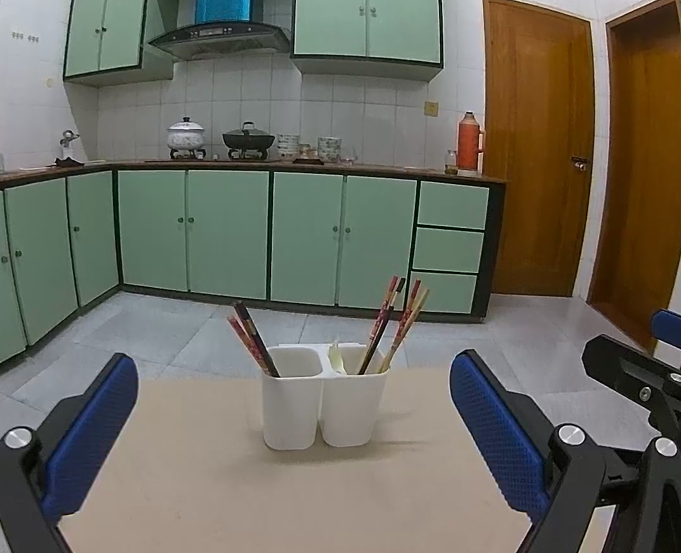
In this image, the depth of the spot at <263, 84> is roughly 224 cm.
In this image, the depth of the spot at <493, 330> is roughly 205 cm.
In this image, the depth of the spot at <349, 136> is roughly 233 cm.
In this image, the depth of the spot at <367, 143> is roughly 234 cm.
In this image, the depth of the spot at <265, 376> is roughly 43 cm.
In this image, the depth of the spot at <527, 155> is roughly 231 cm.
